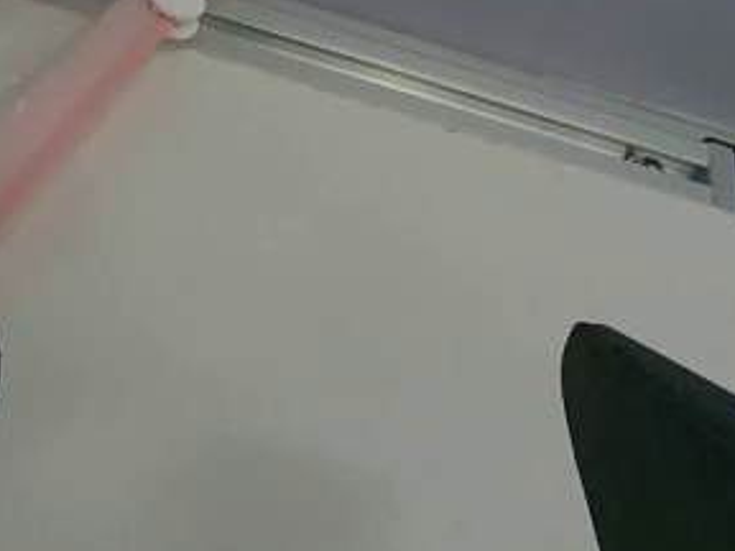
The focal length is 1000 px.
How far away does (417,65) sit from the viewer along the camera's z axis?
0.328 meters

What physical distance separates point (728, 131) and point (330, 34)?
0.151 meters

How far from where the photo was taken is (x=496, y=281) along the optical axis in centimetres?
26.6

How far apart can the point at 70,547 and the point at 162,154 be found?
0.334ft

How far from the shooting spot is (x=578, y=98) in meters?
0.343

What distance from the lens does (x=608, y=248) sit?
28.5cm

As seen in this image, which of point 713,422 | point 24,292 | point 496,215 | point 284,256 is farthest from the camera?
point 496,215

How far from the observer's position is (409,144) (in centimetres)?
28.2

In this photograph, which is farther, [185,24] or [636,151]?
[636,151]

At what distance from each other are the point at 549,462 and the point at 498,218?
0.070m

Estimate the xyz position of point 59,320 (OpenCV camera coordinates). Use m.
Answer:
(-0.069, 0.010, 0.221)

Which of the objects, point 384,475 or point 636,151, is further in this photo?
point 636,151

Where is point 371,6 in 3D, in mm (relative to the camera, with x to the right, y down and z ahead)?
(1, -91, 335)

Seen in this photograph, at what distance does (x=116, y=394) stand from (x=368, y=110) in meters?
0.113

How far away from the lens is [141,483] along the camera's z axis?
20.9cm

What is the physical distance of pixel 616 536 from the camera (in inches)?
5.32

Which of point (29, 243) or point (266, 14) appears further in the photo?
point (266, 14)

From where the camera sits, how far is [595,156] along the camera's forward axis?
329 millimetres

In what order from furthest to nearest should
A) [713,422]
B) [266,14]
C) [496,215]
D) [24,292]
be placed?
[266,14] → [496,215] → [24,292] → [713,422]

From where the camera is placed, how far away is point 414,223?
26.7 centimetres

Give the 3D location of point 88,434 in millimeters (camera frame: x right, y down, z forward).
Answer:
(-59, 34, 210)

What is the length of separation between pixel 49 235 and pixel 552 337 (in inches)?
5.06
